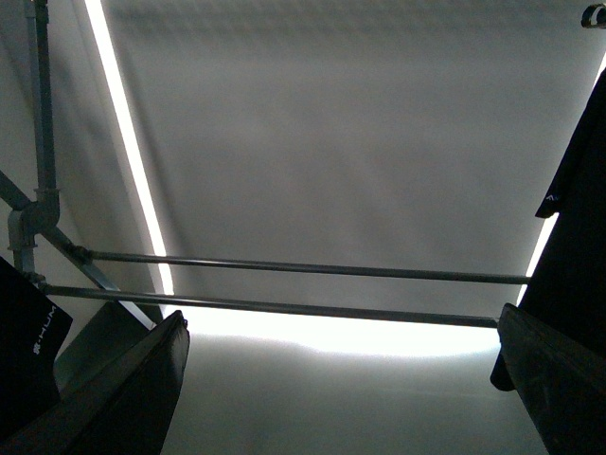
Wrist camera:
> Guess how far pixel column 547, row 350 is from the lens.
7.9 centimetres
> Guess how far pixel column 153, row 419 is from the lens.
8.1 centimetres
> Guess how far pixel column 555, row 406 is from the lens.
7.8 centimetres
> Guess how far pixel column 520, row 319 is from the lens.
9.0 centimetres
> Guess how far pixel column 133, row 360 is from the lens.
7.8 centimetres
> Guess how far pixel column 109, row 401 is from the lens.
6.7 centimetres
> What depth would a depth sensor at the camera report for pixel column 528, row 341?
8.4 centimetres
